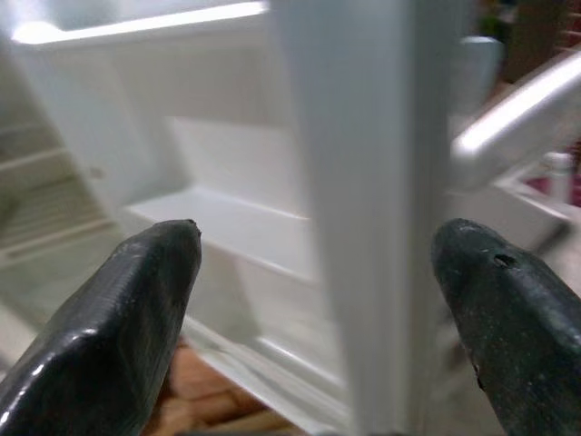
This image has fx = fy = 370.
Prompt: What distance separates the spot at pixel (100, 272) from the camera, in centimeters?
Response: 6.9cm

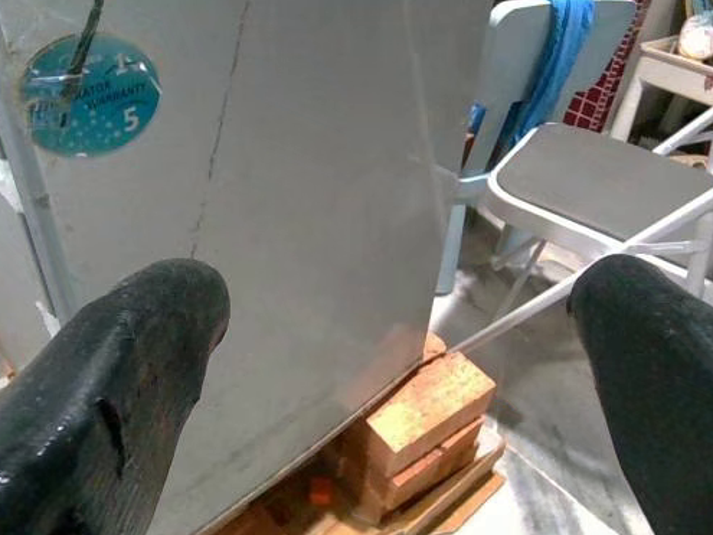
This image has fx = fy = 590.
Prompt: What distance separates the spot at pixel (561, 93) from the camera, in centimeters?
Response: 110.0cm

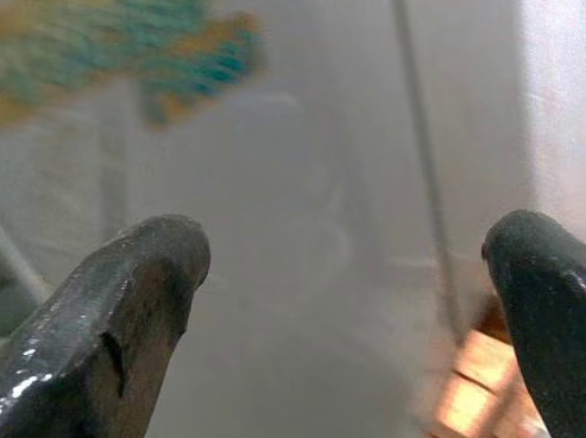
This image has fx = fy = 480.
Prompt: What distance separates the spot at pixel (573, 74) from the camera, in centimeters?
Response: 76.2cm

